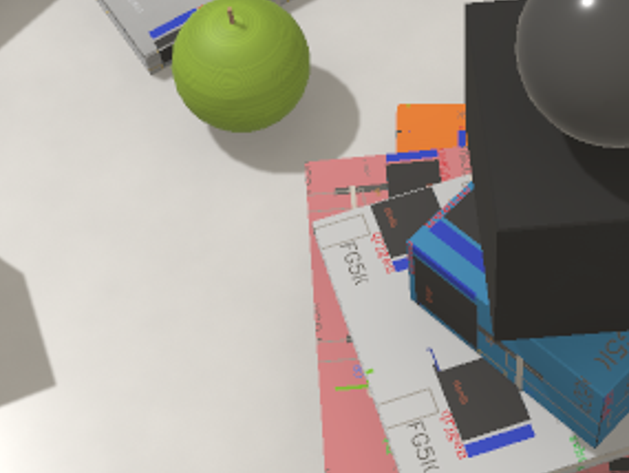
Prompt: Is it the box at x=621, y=206 or pixel x=484, y=416 that's closer to the camera? Use a full sentence.
Response: In the comparison between the box at x=621, y=206 and pixel x=484, y=416, the closer to the camera is the box at x=621, y=206.

Prompt: distance from camera to pixel x=299, y=319? No need to be exact. Tell me briefly.
Response: The range from the camera to pixel x=299, y=319 is 0.66 meters.

Prompt: Which object, pixel x=126, y=9 or the ball at x=621, y=45, has more distance to the camera? Use a full sentence.
Response: Between the ball at x=621, y=45 and pixel x=126, y=9, the one that lies farther from the camera is pixel x=126, y=9.

Prompt: Is pixel x=555, y=5 more than 0.7 meters from where the picture was taken? (yes/no)
Response: no

Prompt: What's the camera-distance offset of pixel x=385, y=177 beyond pixel x=413, y=246? No need to be exact. Use a full sentence.
Response: Along the viewing axis, pixel x=385, y=177 lies beyond pixel x=413, y=246 by 0.09 meters.

Prompt: Could you estimate how far pixel x=369, y=465 is from the camera? No need to be exact. Tell me briefly.
Response: Along the camera's viewing axis, pixel x=369, y=465 is 0.57 meters out.

Prompt: need distance the box at x=621, y=206 to the ball at x=621, y=45
No need to be exact. Use a full sentence.
Response: The Euclidean distance from the box at x=621, y=206 to the ball at x=621, y=45 measures 0.06 meters.

